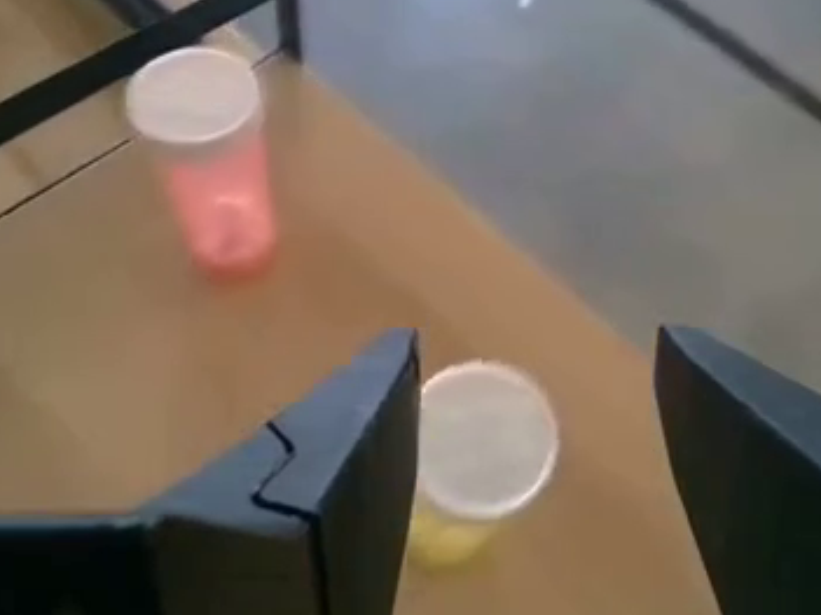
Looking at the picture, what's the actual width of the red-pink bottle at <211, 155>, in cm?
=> Probably around 2.4 centimeters.
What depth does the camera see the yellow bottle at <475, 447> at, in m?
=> I'd say 0.125 meters.
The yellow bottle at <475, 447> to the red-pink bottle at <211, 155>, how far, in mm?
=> Roughly 81 millimeters in a straight line.
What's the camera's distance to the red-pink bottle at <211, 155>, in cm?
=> 15.6 centimeters.
